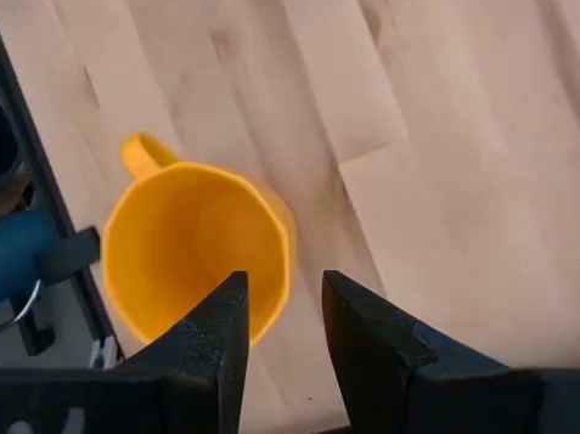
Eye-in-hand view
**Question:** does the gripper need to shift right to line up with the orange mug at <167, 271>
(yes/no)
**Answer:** no

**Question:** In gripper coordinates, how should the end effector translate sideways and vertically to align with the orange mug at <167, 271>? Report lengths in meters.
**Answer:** left by 0.059 and down by 0.049

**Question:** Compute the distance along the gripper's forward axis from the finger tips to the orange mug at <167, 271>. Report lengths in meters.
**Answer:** 0.098

